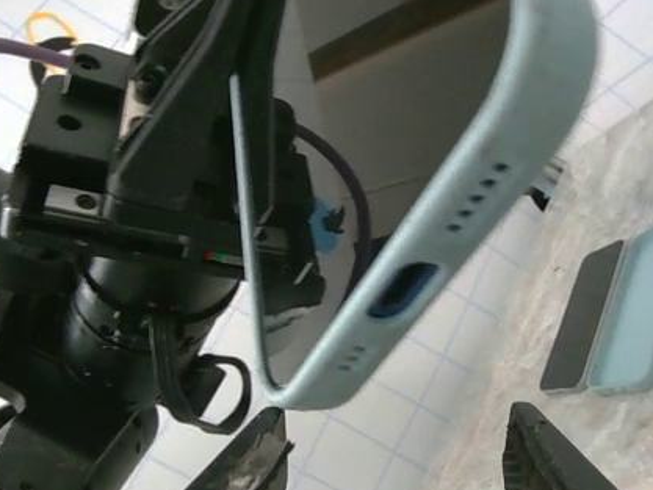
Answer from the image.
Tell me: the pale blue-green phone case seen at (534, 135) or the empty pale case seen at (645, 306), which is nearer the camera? the pale blue-green phone case
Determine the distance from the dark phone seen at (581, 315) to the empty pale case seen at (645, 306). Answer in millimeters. roughly 79mm
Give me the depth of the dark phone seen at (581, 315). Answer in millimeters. roughly 535mm
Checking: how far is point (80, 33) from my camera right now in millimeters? roughly 824mm
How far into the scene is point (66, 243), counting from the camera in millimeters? roughly 180mm
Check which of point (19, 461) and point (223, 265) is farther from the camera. point (19, 461)
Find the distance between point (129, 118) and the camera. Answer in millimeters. roughly 180mm
